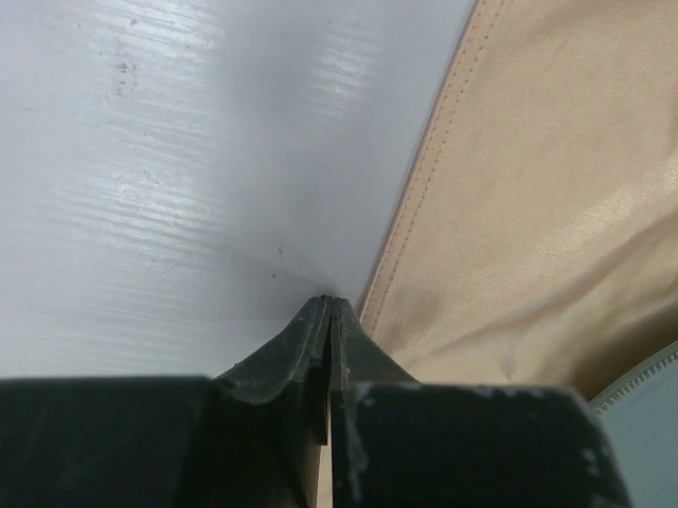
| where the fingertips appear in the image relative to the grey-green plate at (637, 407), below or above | above |
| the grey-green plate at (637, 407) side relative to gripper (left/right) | right |
